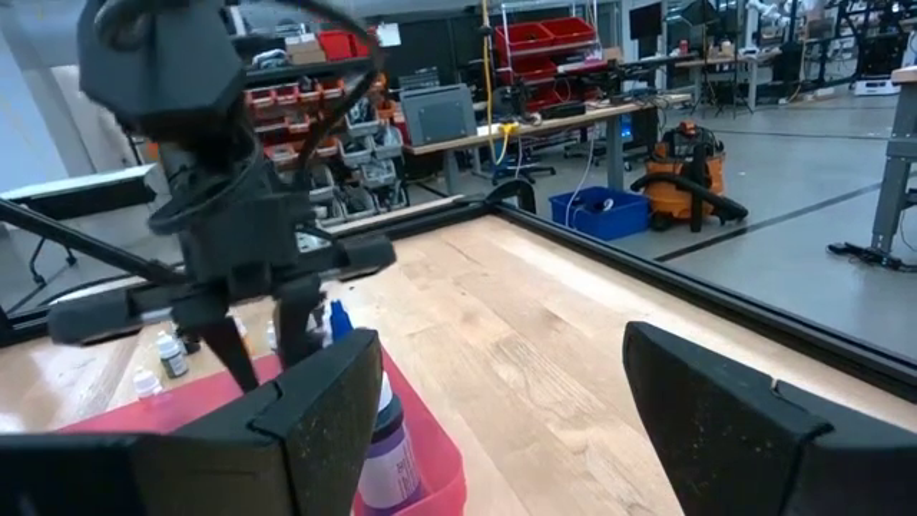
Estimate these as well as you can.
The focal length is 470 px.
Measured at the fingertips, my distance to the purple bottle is 177 mm.
